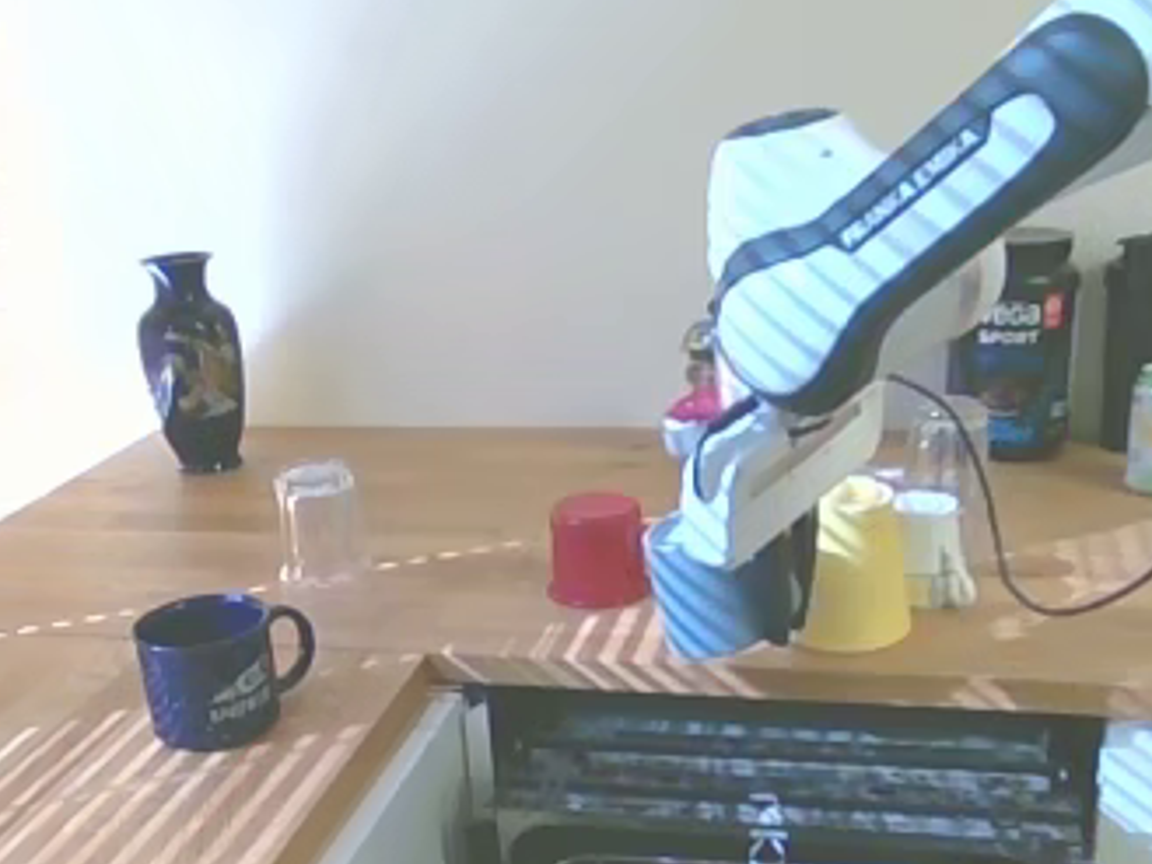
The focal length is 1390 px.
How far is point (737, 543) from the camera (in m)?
0.871
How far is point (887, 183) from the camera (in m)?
0.648
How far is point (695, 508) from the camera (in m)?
0.863
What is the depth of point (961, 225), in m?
0.631
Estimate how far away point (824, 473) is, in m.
0.931
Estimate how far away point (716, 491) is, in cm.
84.8
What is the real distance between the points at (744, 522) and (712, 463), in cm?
4.8
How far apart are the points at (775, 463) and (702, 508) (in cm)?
6.5
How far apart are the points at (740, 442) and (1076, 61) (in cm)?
31.7
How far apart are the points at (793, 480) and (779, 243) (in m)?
0.229
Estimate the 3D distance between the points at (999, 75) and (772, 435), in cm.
29.9
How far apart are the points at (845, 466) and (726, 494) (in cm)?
14.4
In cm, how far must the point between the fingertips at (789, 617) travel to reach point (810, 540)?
6.2
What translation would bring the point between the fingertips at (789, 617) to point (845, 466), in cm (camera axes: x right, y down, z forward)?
3.1, -10.3, -3.7
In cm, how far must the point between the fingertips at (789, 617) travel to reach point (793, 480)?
12.4
